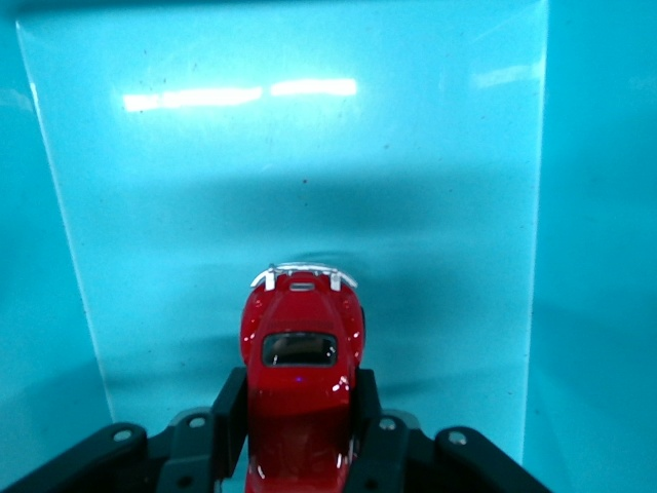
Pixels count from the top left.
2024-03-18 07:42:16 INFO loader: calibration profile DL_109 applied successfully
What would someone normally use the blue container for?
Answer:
Holding or storing things
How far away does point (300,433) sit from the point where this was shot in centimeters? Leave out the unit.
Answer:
12.3
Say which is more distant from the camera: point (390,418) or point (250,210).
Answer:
point (250,210)
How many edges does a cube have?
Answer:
A cube has twelve edges.
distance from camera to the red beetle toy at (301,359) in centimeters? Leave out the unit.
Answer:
13.0
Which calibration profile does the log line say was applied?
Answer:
The log says calibration profile DL_109 was applied.
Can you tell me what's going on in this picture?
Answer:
A black gripper is holding a shiny red toy car above the inside of a light blue container.
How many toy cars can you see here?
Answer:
Just one
